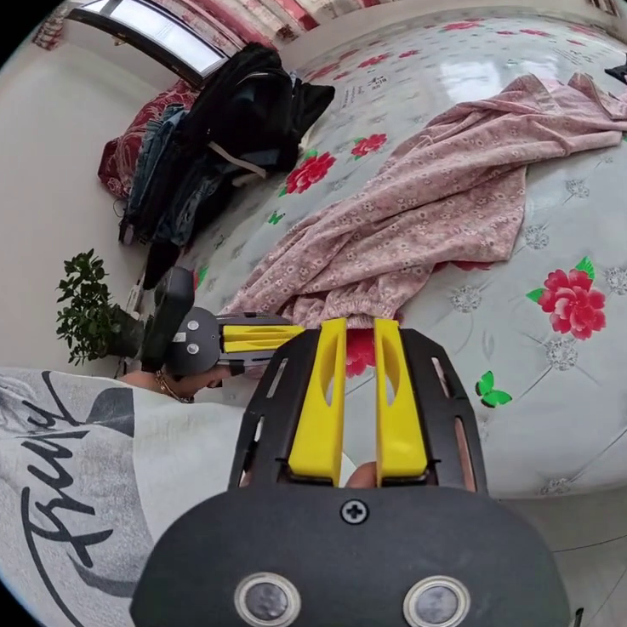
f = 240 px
* **the spot at pixel [345, 257] vs the spot at pixel [358, 446] closest:** the spot at pixel [358, 446]
* **sensor-to-spot at pixel [412, 202] distance:** 28.5 cm
* **lens-to-spot at pixel [445, 178] distance:** 25.8 cm
* **direct distance the spot at pixel [412, 202]–the spot at pixel [447, 302]:** 14.2 cm
* **closer one (the spot at pixel [498, 167], the spot at pixel [172, 187]):** the spot at pixel [498, 167]
* **range to the spot at pixel [447, 302]:** 25.5 cm
* **measured distance the spot at pixel [498, 167] to the spot at pixel [445, 178]:** 9.4 cm
